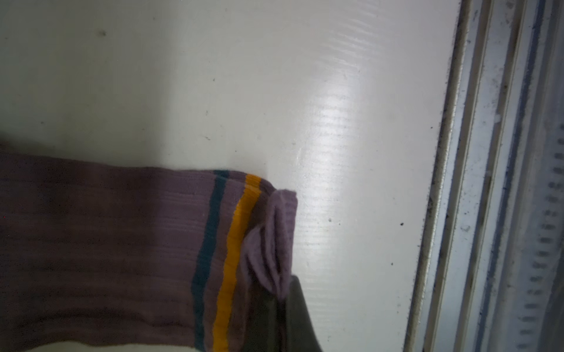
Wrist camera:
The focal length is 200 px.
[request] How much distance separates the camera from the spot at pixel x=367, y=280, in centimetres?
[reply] approx. 14.5 centimetres
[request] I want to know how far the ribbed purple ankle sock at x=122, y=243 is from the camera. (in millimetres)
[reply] approx. 108 millimetres
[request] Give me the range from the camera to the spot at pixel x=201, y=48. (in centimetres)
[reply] approx. 11.3 centimetres
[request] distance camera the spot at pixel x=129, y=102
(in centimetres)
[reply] approx. 10.9 centimetres
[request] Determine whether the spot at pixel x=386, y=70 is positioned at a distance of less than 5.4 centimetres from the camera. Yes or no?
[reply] no
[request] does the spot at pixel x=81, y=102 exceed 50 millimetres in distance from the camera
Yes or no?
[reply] yes
